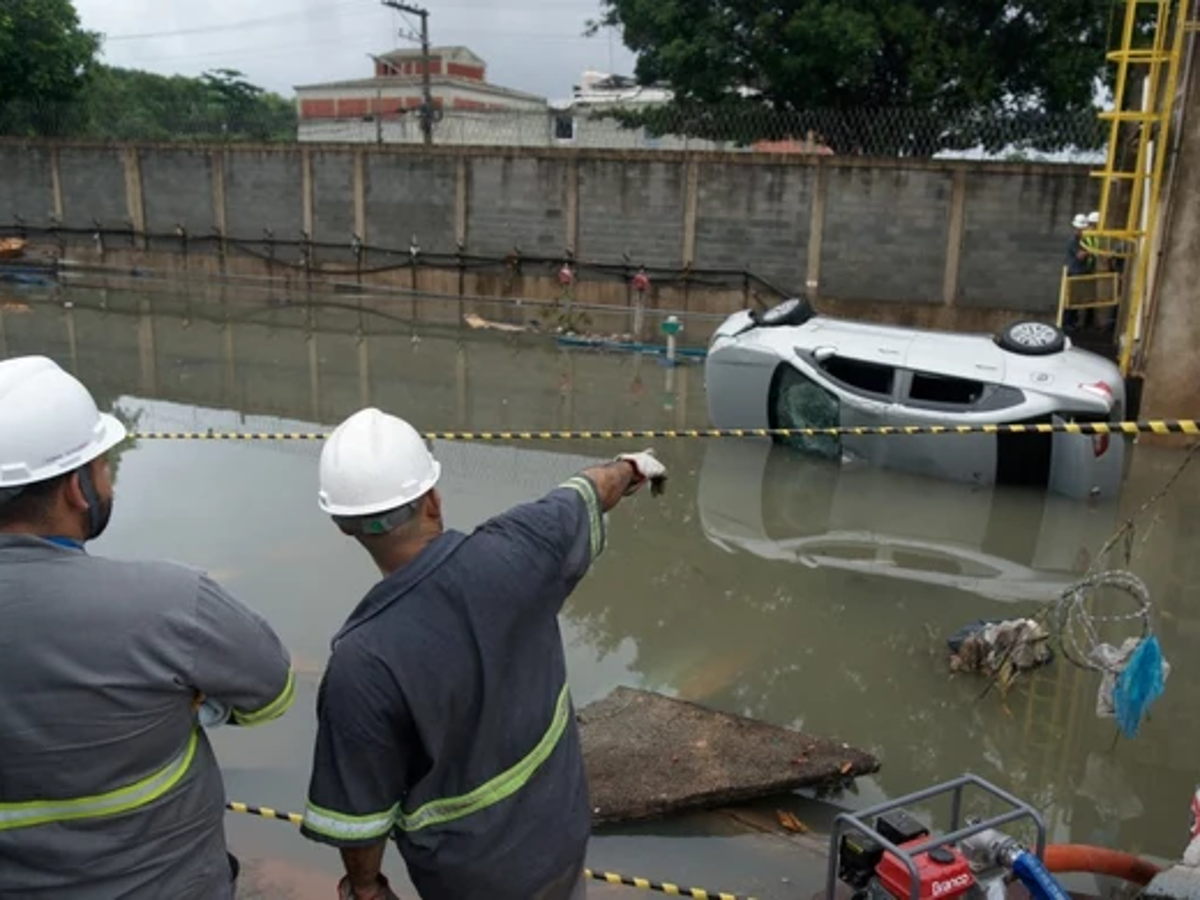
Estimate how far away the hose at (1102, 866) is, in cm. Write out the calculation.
Endpoints: (1042, 854), (1159, 872)
Physical span ~ 39.0 cm
Span in the image = sqrt((1159 - 1042)**2 + (872 - 854)**2) = 118 px
Focal length ~ 1010 px
Distance from the camera = focal length * physical span / span in the image = 1010 * 39.0 / 118 = 333.8 cm
